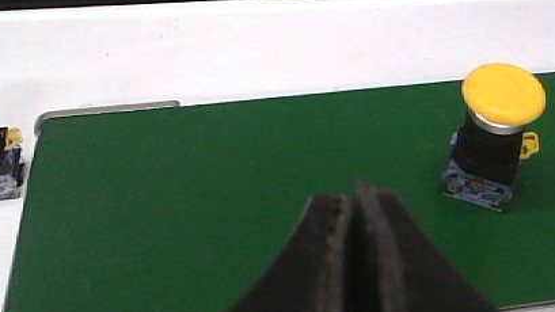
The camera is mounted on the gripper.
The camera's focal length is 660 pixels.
Q: Looking at the picture, what's the actual width of the yellow button? (in centimetres) Return JSON.
A: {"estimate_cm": 3.7}
Q: Let me check the distance from the yellow button at (502, 92) to the green conveyor belt at (159, 212). (in centimetres) Return JSON.
A: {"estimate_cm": 18.1}
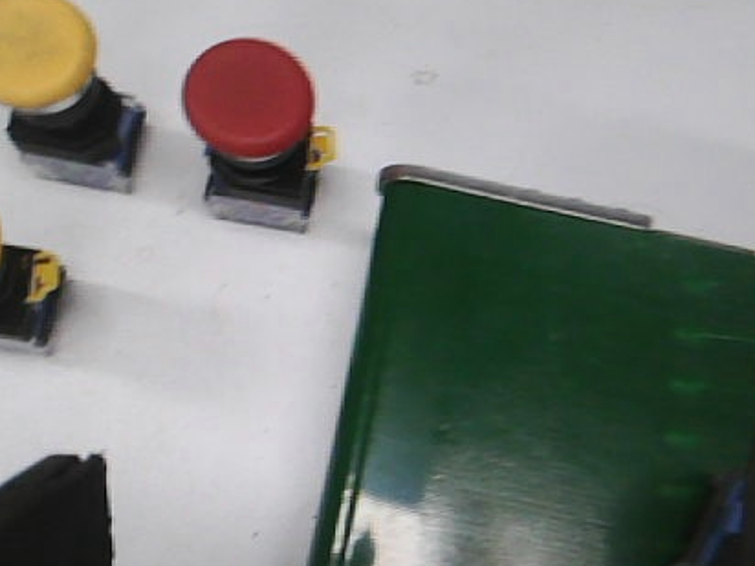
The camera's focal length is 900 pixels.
Q: Looking at the picture, what's the actual width of the red button at (248, 90)? (in centimetres) Return JSON.
A: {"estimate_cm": 3.6}
